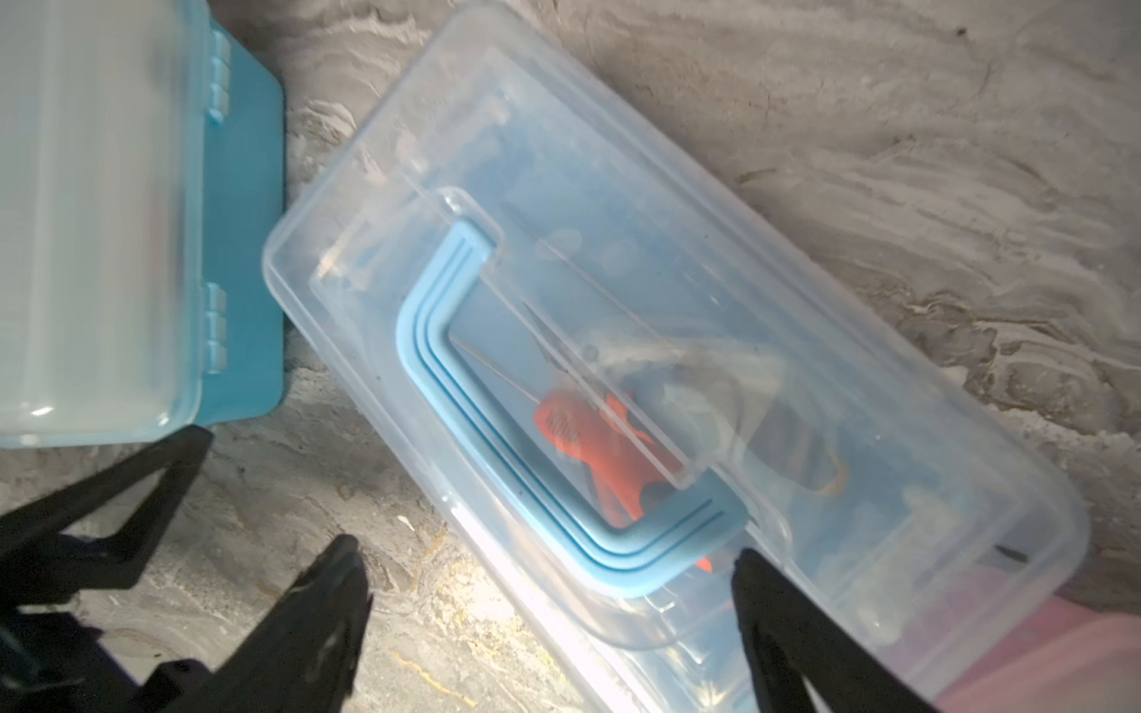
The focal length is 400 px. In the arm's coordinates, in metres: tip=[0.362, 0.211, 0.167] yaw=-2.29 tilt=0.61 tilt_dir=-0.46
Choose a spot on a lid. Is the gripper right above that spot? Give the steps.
Lid: at (841, 464)
Where the gripper would land: (601, 474)
Gap right in the picture: about 0.133 m
Gap up in the picture: about 0.010 m
Picture right, in the arm's axes = (cos(yaw), sin(yaw)) = (cos(-2.29), sin(-2.29)) = (-0.659, -0.752)
Picture up, in the arm's axes = (-sin(yaw), cos(yaw)) = (0.752, -0.659)
Move = gap right * picture right + gap up * picture up = 0.133 * (-0.659, -0.752) + 0.010 * (0.752, -0.659) = (-0.080, -0.107) m
Goal = tip + move = (0.362, 0.211) + (-0.080, -0.107) = (0.282, 0.104) m
Distance to move = sqrt((-0.080)^2 + (-0.107)^2) = 0.134 m
Lined up (within 0.02 m)? 0.134 >= 0.02, so no
